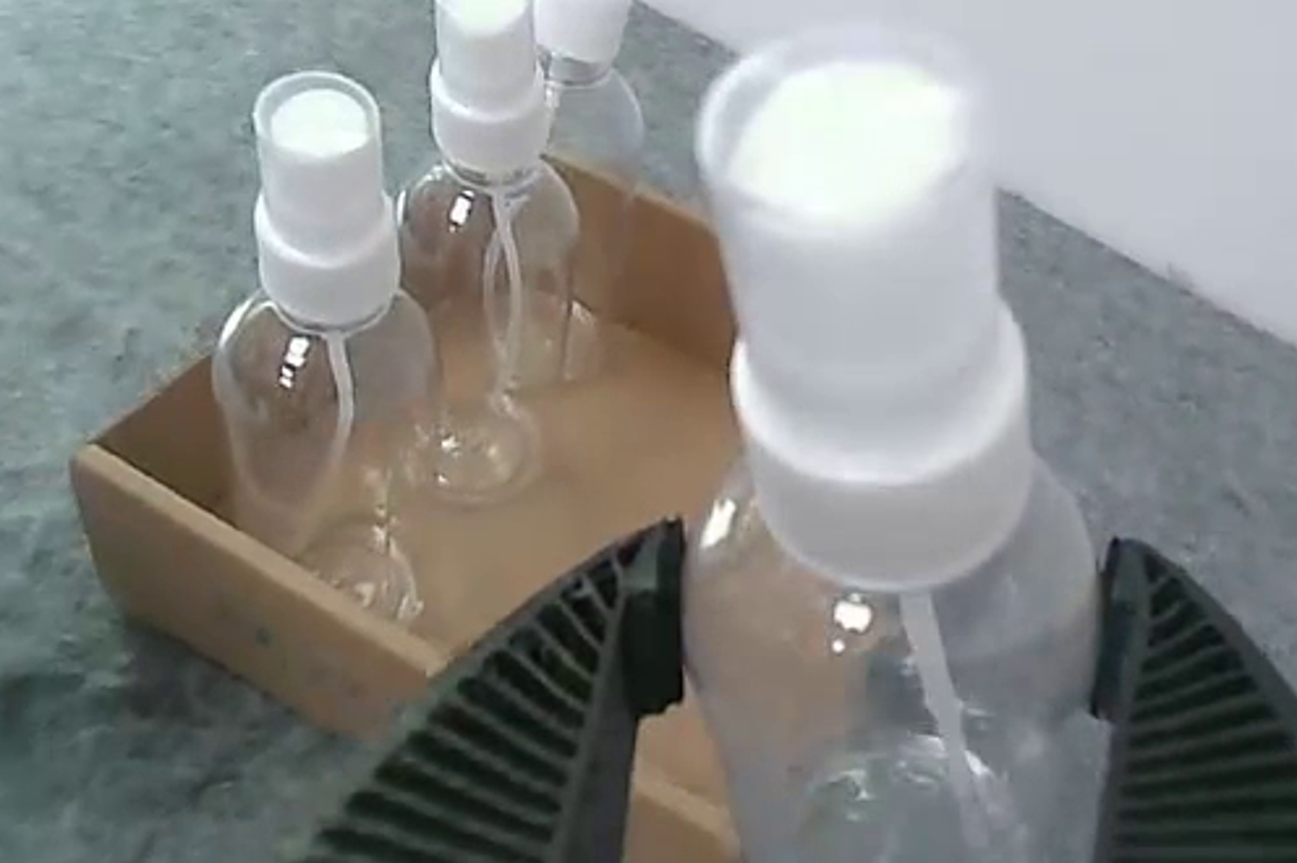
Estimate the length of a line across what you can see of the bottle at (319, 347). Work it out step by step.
Real size ≈ 3.9 cm
Edges: (218, 347), (432, 347)
Size in pixels = 432 - 218 = 214 px
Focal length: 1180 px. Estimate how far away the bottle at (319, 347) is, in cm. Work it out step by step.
Depth = focal length × real size / size in pixels = 1180 × 3.9 / 214 = 21.5 cm
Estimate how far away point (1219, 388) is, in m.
0.445
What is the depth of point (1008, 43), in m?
0.465
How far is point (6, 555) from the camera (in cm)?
27.5
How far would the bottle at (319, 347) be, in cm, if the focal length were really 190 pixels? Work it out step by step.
Depth = focal length × real size / size in pixels = 190 × 3.9 / 214 = 3.5 cm
